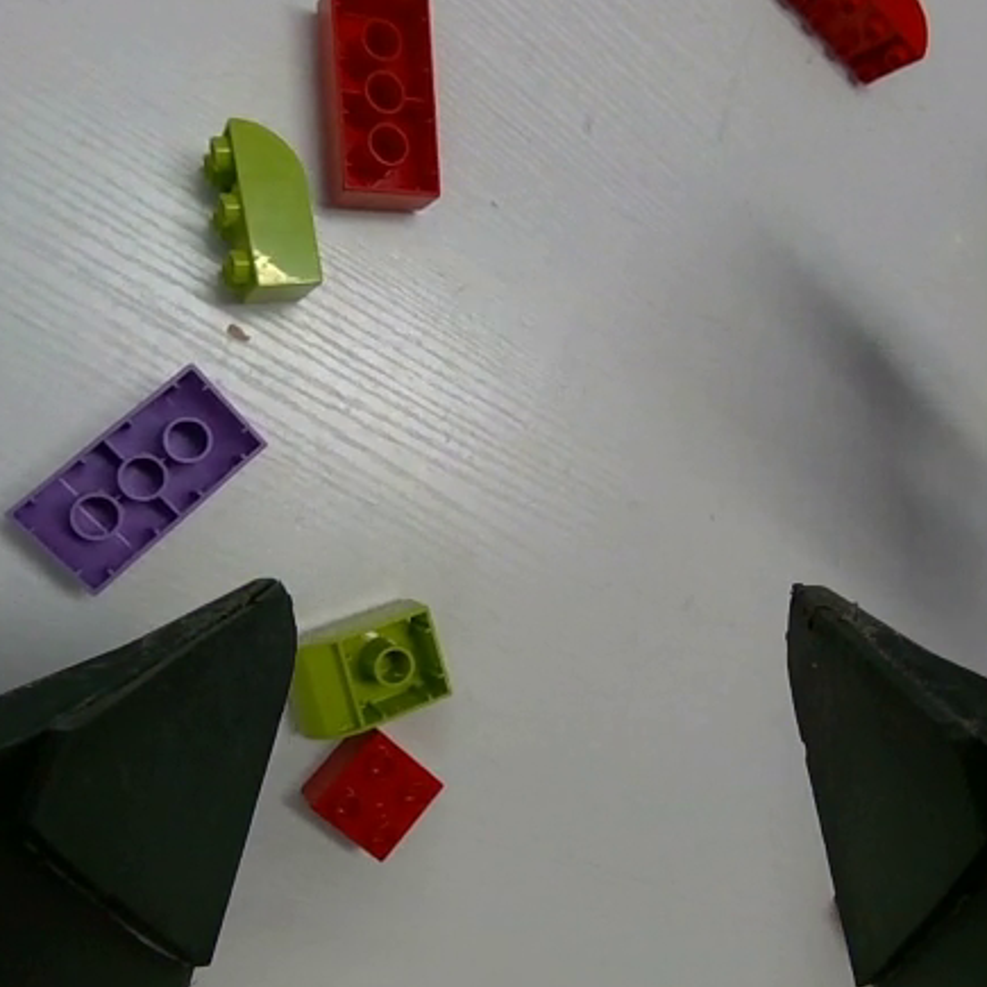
On screen, must the purple brick at column 173, row 450 move down or up to reach the green brick at column 366, row 670?
Down
Relative to the green brick at column 366, row 670, tell me if the purple brick at column 173, row 450 is right or left in the image.
Left
